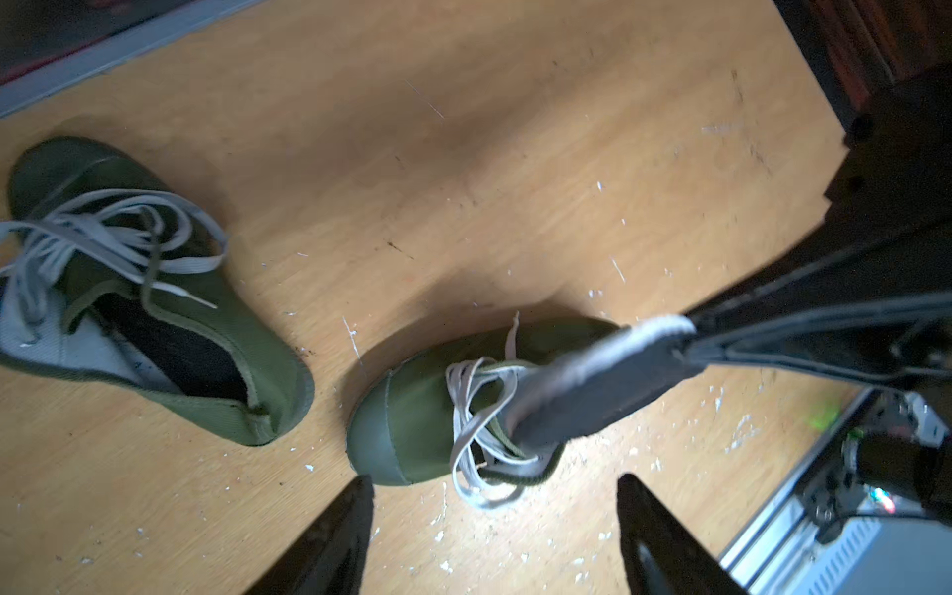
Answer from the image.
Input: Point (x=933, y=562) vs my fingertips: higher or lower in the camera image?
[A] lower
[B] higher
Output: [A]
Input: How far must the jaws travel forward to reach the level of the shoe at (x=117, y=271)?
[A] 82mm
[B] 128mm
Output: [B]
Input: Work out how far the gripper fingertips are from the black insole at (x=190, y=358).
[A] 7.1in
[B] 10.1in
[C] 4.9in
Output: [B]
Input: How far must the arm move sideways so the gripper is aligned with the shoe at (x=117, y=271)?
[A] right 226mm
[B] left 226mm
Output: [B]
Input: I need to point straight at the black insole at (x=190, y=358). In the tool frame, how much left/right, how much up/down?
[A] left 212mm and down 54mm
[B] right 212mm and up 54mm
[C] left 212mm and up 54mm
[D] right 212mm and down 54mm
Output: [A]
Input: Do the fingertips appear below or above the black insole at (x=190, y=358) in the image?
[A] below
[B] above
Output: [A]
